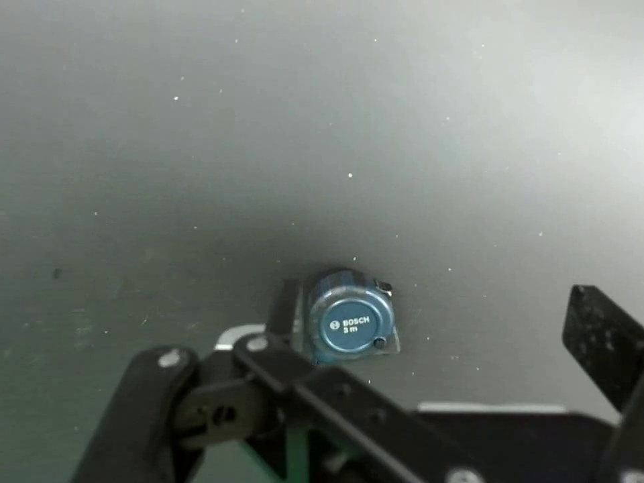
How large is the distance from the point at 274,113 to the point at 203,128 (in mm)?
47

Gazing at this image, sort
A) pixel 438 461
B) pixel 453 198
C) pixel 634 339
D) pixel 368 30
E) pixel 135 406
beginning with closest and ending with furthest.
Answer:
pixel 438 461
pixel 135 406
pixel 634 339
pixel 368 30
pixel 453 198

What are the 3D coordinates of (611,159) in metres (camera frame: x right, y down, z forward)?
(0.201, -0.057, 0.334)

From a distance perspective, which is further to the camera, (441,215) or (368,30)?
(441,215)

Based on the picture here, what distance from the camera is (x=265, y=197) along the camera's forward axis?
33.6 centimetres

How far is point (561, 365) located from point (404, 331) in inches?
5.16

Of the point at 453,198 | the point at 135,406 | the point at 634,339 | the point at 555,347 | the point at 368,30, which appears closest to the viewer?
the point at 135,406

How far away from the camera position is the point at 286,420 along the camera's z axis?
9.9 cm

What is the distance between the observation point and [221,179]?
33.2 cm

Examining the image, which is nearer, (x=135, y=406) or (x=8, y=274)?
(x=135, y=406)

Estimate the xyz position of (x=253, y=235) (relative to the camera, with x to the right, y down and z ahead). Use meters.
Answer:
(-0.047, -0.004, 0.344)

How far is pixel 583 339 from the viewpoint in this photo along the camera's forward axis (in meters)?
0.147

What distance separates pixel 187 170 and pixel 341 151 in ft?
0.335

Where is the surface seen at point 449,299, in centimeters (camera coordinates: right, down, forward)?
(9.5, 4.3, 36.1)

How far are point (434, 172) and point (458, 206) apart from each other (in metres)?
0.030

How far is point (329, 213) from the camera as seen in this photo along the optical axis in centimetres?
34.0

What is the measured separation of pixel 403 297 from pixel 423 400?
0.091m

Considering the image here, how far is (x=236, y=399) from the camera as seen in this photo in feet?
0.375

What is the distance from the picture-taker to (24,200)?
33.3 centimetres

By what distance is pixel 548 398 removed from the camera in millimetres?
389

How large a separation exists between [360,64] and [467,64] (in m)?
0.069

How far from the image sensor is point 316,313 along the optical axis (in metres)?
0.324

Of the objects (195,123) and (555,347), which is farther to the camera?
(555,347)
